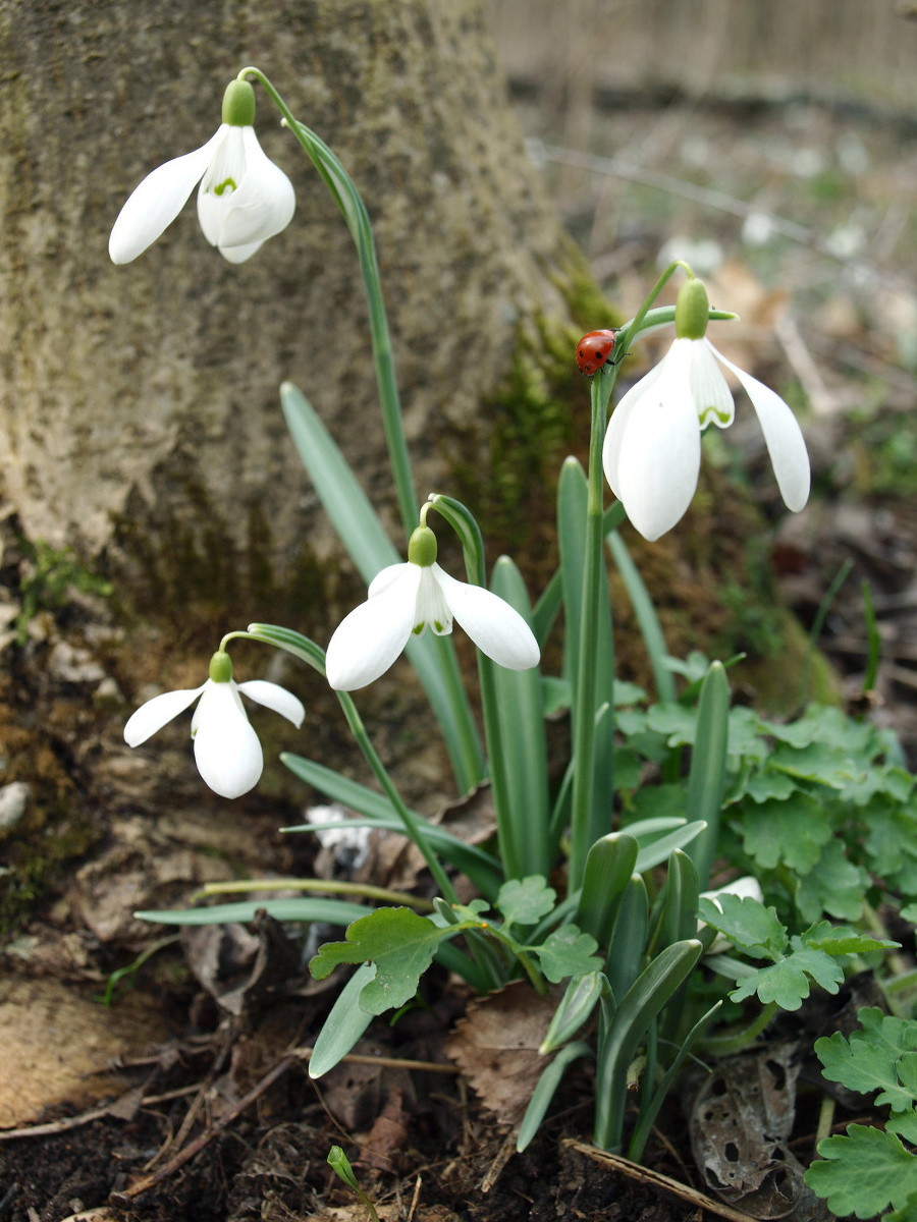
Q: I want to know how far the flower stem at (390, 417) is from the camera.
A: approximately 20.6 cm
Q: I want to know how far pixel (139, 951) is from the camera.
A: approximately 23.1 cm
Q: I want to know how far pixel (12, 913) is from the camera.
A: approximately 23.1 cm
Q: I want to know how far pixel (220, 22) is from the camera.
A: approximately 23.3 cm
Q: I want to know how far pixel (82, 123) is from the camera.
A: approximately 23.0 cm
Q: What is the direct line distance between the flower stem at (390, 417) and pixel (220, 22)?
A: approximately 9.1 cm
